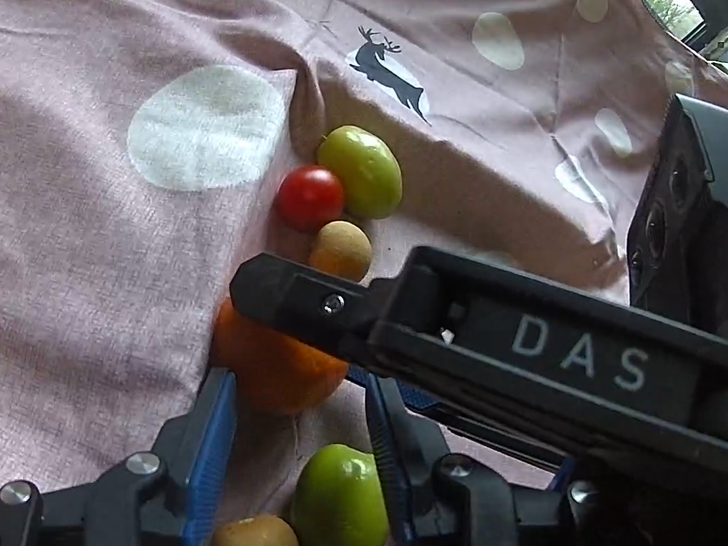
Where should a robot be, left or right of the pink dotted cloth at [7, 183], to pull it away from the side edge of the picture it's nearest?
right
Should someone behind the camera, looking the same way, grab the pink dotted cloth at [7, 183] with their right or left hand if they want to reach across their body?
right
